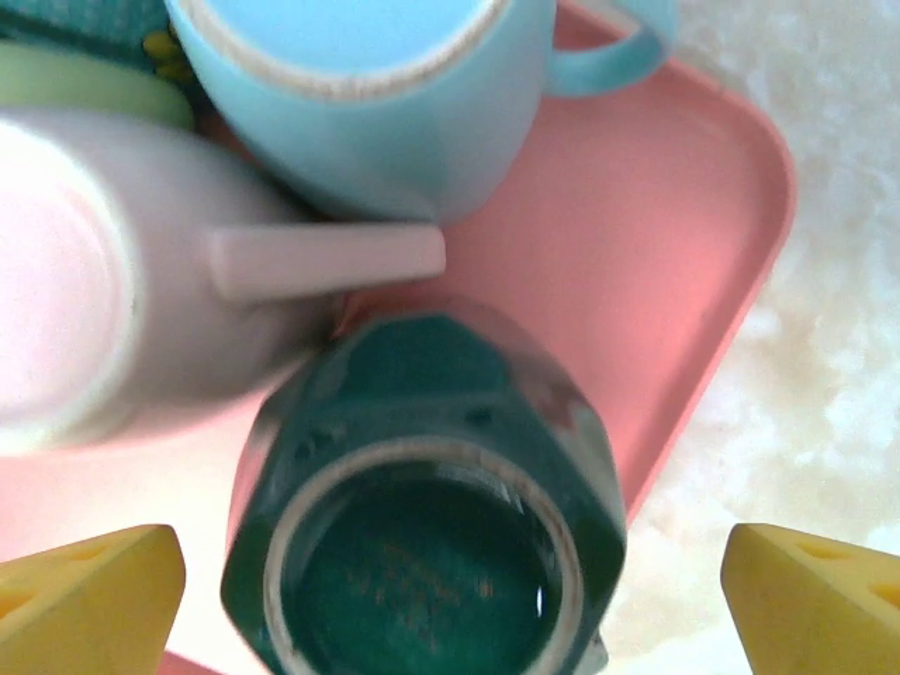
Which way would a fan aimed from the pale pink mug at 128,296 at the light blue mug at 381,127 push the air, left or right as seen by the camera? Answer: right
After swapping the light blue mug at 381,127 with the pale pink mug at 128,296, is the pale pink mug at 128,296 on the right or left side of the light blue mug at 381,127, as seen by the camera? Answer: right
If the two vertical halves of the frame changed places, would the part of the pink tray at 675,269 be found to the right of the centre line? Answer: no
